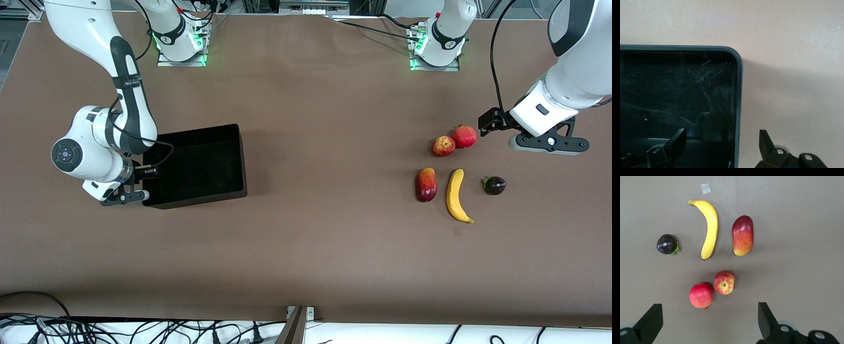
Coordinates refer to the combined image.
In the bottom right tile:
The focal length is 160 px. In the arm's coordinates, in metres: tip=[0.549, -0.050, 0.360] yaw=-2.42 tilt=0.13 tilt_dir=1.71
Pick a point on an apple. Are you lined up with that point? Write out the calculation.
Apple: pixel (724, 282)
Spot straight below the gripper: (726, 242)
Gap right in the picture ≈ -0.003 m
Gap up in the picture ≈ -0.109 m
Picture right, in the arm's axes = (cos(yaw), sin(yaw)) = (cos(-2.42), sin(-2.42)) = (-0.751, -0.661)
Picture up, in the arm's axes = (-sin(yaw), cos(yaw)) = (0.661, -0.751)
Move = gap right × picture right + gap up × picture up = -0.003 × (-0.751, -0.661) + (-0.109) × (0.661, -0.751) = (-0.070, 0.084) m
Goal = tip + move = (0.549, -0.050) + (-0.070, 0.084) = (0.479, 0.034) m
Length of the move = √((-0.070)² + 0.084²) = 0.109 m
Lined up (within 0.02 m)? 0.109 ≥ 0.02, so no
